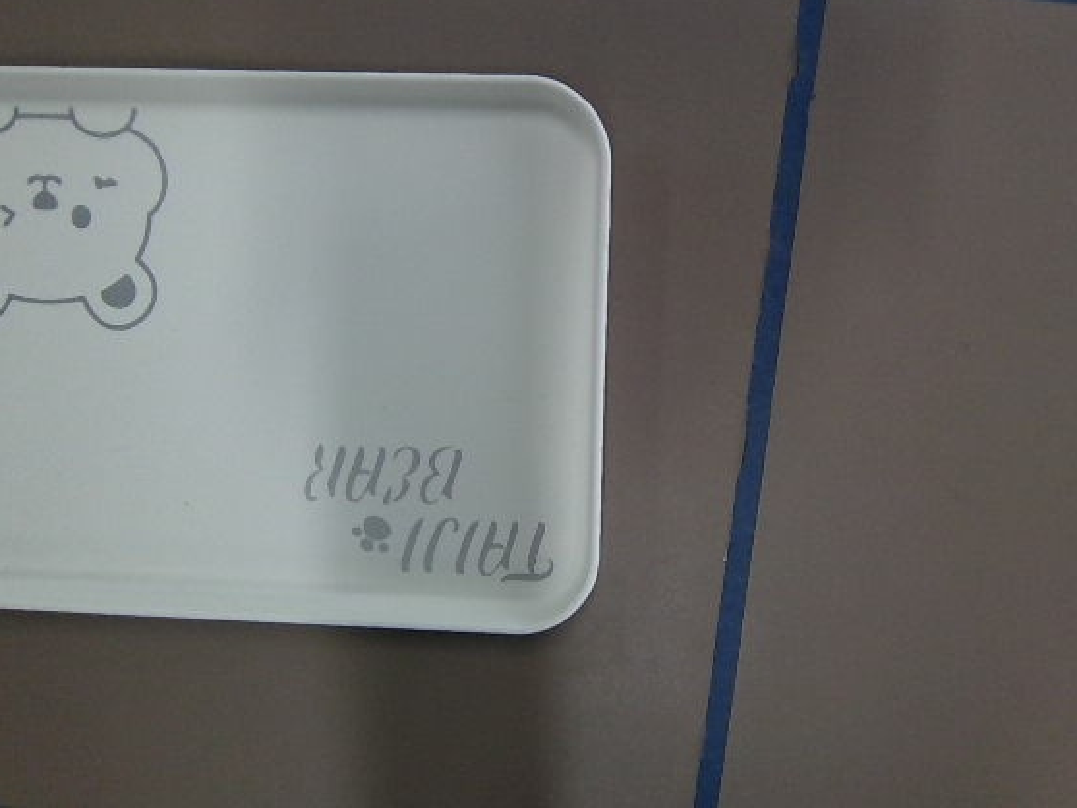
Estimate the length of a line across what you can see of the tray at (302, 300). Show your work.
Actual size ≈ 22.4 cm
Opposite edges: (294, 622), (303, 75)
Size in the image = √((303 − 294)² + (622 − 75)²) = 547 px
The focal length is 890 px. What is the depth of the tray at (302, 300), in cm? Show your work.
Distance from the camera = focal length × actual size ÷ size in the image = 890 × 22.4 ÷ 547 = 36.4 cm
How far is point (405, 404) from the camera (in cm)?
36.8
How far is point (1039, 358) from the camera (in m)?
0.359
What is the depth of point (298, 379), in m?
0.369
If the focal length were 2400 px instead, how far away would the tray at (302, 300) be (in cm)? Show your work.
Distance from the camera = focal length × actual size ÷ size in the image = 2400 × 22.4 ÷ 547 = 98.3 cm
